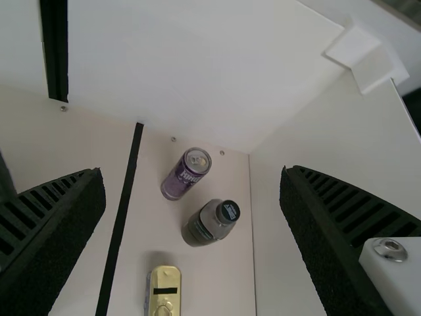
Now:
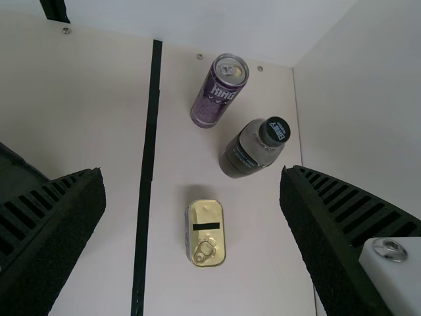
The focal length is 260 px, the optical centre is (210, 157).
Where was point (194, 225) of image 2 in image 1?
[154, 289]
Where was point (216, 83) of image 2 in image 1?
[185, 169]
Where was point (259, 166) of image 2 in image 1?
[214, 239]
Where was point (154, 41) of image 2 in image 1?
[137, 123]
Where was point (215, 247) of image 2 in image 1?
[171, 311]
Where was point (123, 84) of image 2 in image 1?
[106, 157]
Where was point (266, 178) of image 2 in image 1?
[219, 250]
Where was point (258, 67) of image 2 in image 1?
[221, 151]
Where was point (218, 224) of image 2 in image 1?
[175, 289]
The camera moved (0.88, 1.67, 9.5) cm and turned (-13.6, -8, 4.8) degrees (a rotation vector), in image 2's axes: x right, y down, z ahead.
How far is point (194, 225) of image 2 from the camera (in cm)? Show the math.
Match in image 1: (154, 289)
Lens distortion: small
With the camera's turn undone = (154, 289) rotated by (13.6, 8, -4.8) degrees = (202, 219)
Disparity in x = 202 - 194 = 8 px, too small to triangulate
Depth by eye ≈ 39.7 cm
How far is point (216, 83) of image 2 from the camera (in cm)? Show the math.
Match in image 1: (185, 169)
Lens distortion: small
With the camera's turn undone = (185, 169) rotated by (13.6, 8, -4.8) degrees = (220, 107)
Disparity in y = 107 - 83 = 24 px
Pixels from centre = 107 - 157 = -50 px
Depth = (focal length × move down - pixels from centre × move ahead) / disparity = (260 × 1.67 - (-50) × 9.5) / 24 = (434.2 - (-475)) / 24 = 909.2 / 24 = 37.9 cm
